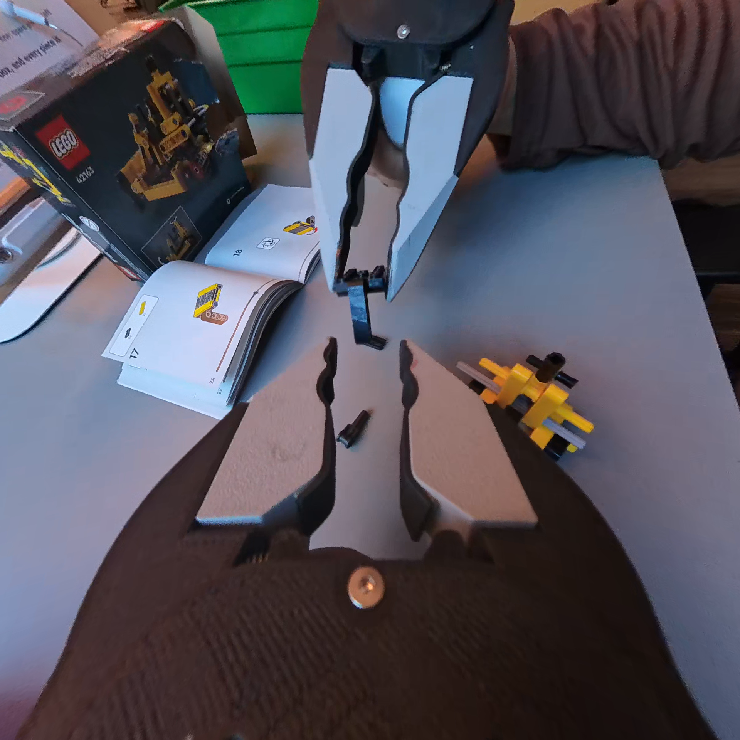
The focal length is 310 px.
How far is the surface at (404, 47) from where the picture was taken?

141 millimetres.

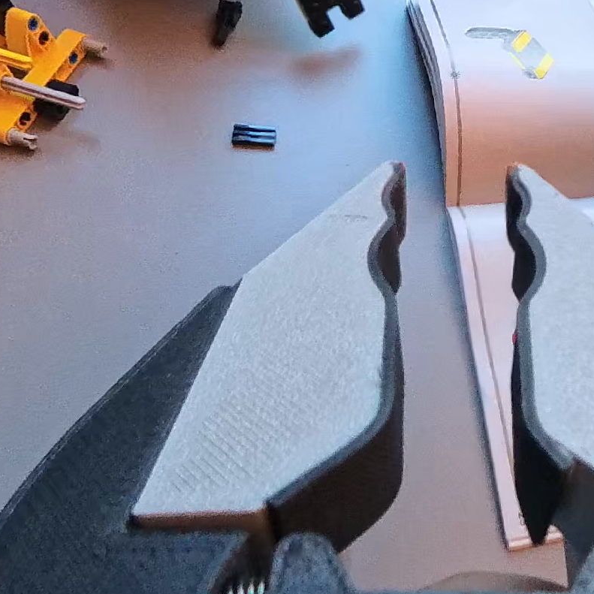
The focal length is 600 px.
How far is the surface at (390, 438) from where the picture was taken?

78 millimetres.

